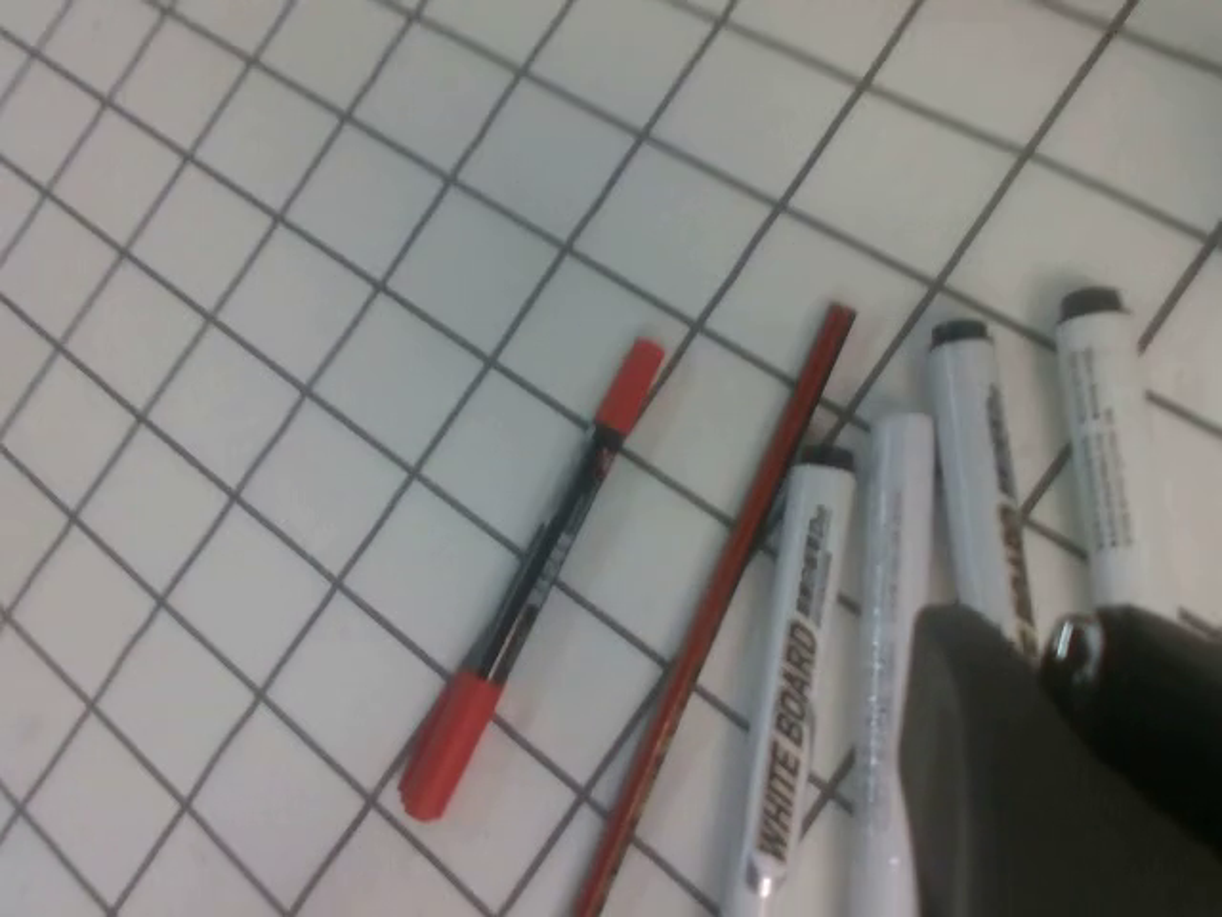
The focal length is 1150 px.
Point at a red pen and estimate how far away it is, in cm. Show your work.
Position in the image: (464, 707)
Opposite edges: (410, 814), (647, 340)
Apparent span = √((647 - 410)² + (814 - 340)²) = 530 px
Real span ≈ 13.7 cm
Distance = focal length × real span / apparent span = 1150 × 13.7 / 530 = 29.7 cm
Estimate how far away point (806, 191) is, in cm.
30.4
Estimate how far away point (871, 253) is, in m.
0.294
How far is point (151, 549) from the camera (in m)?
0.363
